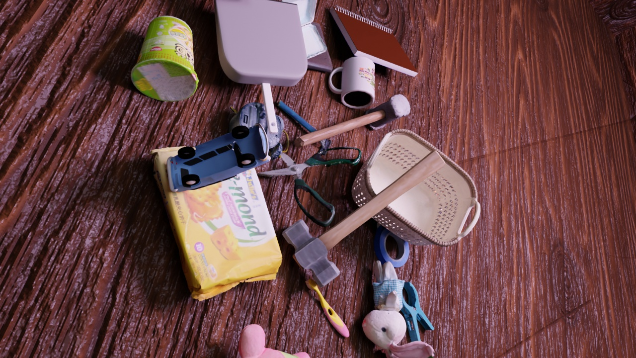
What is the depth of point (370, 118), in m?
0.94
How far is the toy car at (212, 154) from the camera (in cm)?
63.2
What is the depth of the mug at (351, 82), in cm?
102.4
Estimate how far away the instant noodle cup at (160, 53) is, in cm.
72.9
